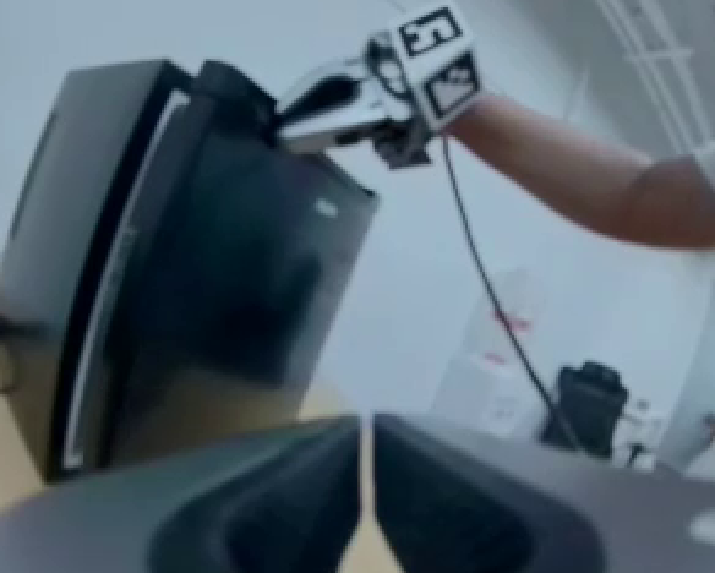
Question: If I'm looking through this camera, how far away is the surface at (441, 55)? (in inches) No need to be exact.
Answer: 10 in

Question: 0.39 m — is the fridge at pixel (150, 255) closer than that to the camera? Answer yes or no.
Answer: yes

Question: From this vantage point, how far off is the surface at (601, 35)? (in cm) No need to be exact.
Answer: 183 cm

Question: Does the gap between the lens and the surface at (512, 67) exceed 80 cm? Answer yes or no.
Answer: yes

